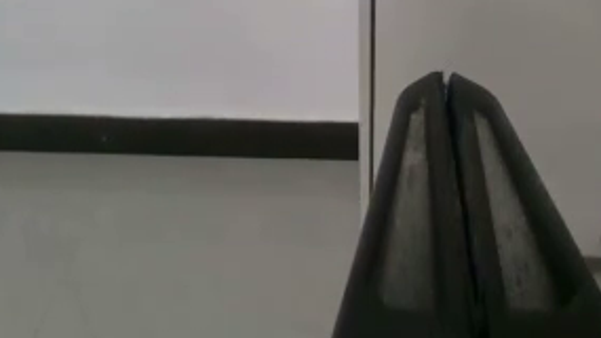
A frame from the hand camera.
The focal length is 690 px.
How far does point (593,43) sit from point (264,13) (inches)?
15.7

For this image, determine the depth of point (13,66). Answer in inches.
34.2

Which one is deeper in the image, point (311,115) or point (593,43)?
point (311,115)

